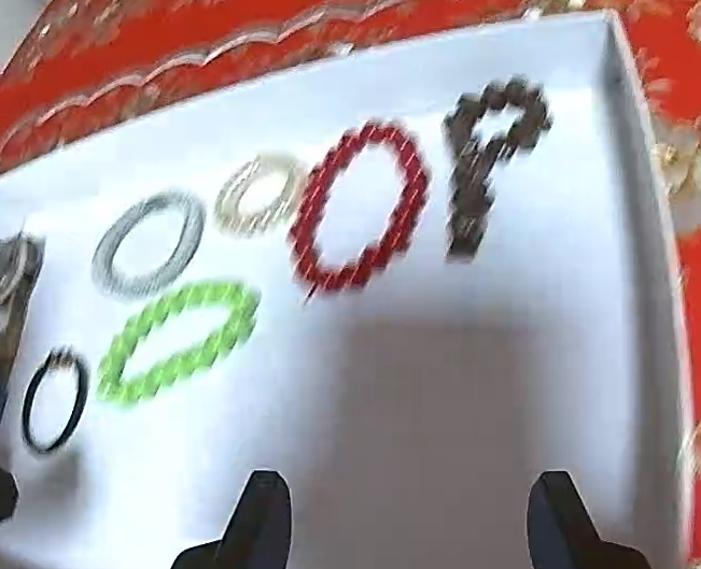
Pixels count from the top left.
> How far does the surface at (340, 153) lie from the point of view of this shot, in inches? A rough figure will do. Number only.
10
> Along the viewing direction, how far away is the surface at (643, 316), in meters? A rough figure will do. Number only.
0.18
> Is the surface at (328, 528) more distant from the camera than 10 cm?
yes
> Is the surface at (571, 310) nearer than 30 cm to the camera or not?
yes
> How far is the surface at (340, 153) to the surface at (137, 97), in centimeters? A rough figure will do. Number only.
18
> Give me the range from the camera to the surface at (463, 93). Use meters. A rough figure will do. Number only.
0.25
